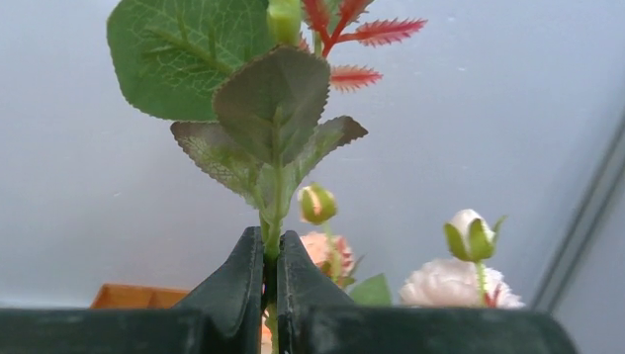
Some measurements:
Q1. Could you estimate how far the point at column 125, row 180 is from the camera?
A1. 62.6 centimetres

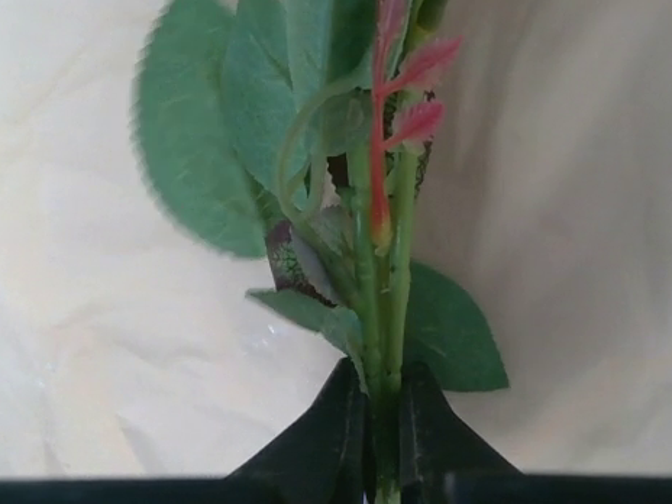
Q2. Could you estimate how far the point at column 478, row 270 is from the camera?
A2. 13.0 centimetres

